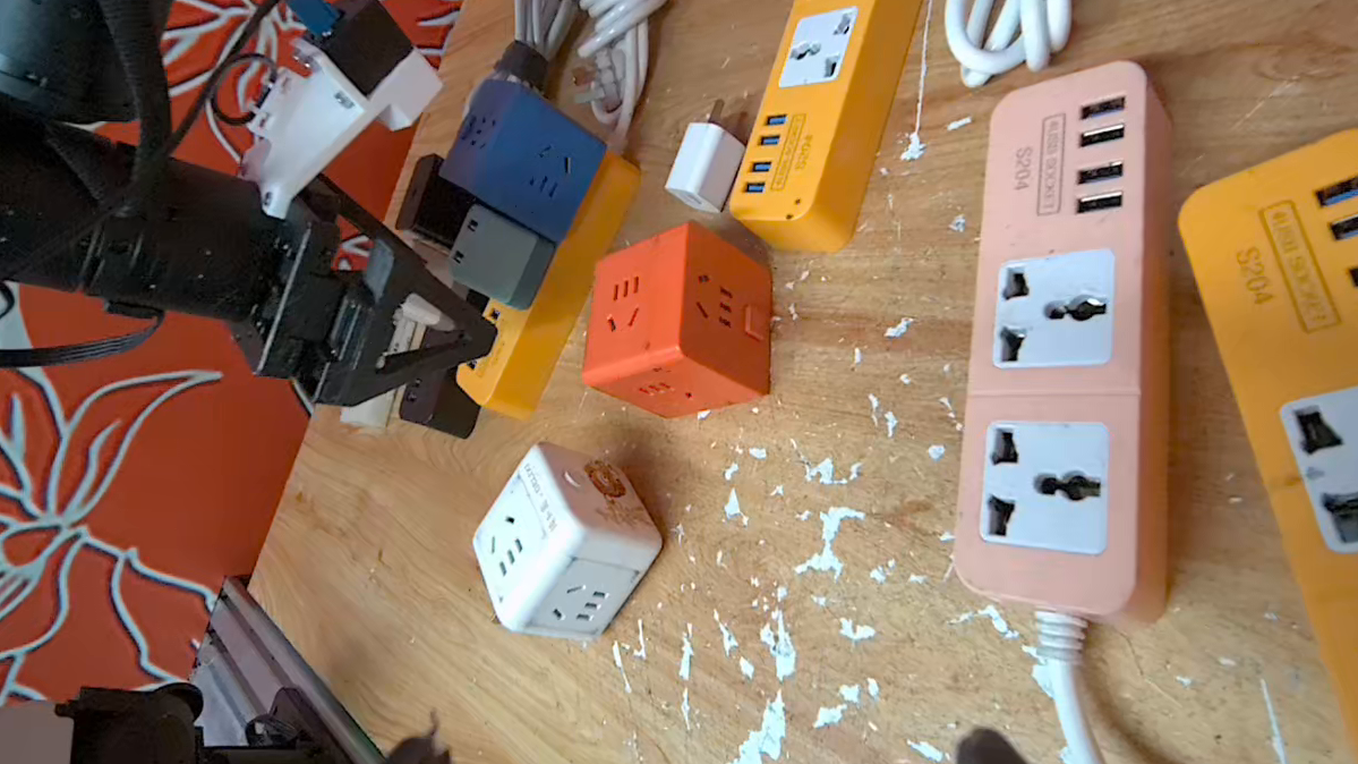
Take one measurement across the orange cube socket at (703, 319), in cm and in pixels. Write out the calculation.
Physical size ≈ 7.8 cm
Edges: (591, 318), (769, 321)
Size in the image = √((769 - 591)² + (321 - 318)²) = 178 px
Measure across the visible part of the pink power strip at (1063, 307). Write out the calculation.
Physical size ≈ 15.7 cm
Edges: (1059, 611), (1067, 76)
Size in the image = √((1067 - 1059)² + (611 - 76)²) = 535 px
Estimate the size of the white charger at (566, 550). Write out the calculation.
Physical size ≈ 7.1 cm
Edges: (494, 503), (630, 592)
Size in the image = √((630 - 494)² + (592 - 503)²) = 163 px
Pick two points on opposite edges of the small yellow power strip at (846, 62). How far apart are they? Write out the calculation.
Physical size ≈ 5.5 cm
Edges: (782, 43), (898, 79)
Size in the image = √((898 - 782)² + (79 - 43)²) = 121 px
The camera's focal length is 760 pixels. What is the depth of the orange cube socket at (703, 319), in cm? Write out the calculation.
Distance = focal length × physical size / size in the image = 760 × 7.8 / 178 = 33.3 cm
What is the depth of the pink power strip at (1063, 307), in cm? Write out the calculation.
Distance = focal length × physical size / size in the image = 760 × 15.7 / 535 = 22.3 cm
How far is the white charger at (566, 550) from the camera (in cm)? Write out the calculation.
Distance = focal length × physical size / size in the image = 760 × 7.1 / 163 = 33.1 cm
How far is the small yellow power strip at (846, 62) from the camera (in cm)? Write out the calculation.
Distance = focal length × physical size / size in the image = 760 × 5.5 / 121 = 34.5 cm
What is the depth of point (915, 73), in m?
0.34
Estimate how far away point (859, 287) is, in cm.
32.1
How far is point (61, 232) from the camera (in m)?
0.28
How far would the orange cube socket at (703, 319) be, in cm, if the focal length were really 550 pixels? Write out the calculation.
Distance = focal length × physical size / size in the image = 550 × 7.8 / 178 = 24.1 cm
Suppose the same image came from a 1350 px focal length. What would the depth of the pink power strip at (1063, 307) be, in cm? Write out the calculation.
Distance = focal length × physical size / size in the image = 1350 × 15.7 / 535 = 39.6 cm
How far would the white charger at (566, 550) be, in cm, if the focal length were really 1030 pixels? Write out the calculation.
Distance = focal length × physical size / size in the image = 1030 × 7.1 / 163 = 44.9 cm
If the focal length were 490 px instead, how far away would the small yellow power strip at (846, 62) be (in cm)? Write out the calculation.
Distance = focal length × physical size / size in the image = 490 × 5.5 / 121 = 22.3 cm
